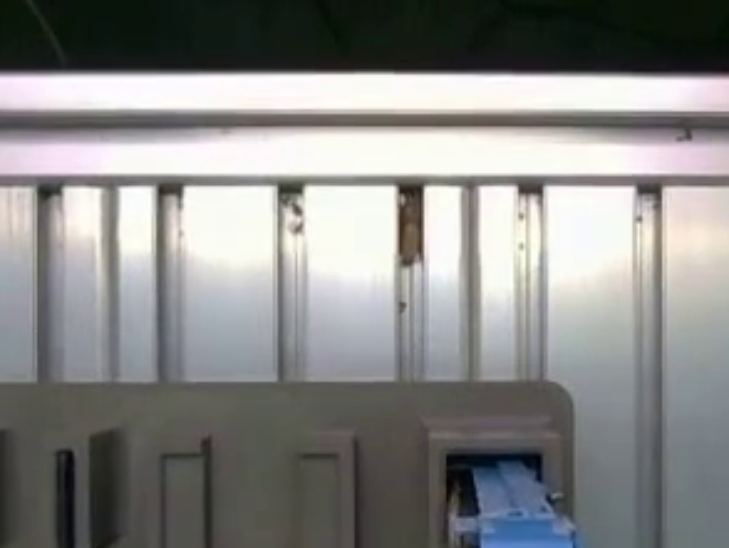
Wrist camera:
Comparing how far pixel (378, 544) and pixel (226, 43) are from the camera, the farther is pixel (226, 43).
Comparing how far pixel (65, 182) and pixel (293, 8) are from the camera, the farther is pixel (293, 8).
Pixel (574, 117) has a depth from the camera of 13 in.
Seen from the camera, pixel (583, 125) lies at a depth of 13 in.
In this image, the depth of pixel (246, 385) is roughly 13 in.
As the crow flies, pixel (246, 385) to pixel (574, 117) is 5 in.
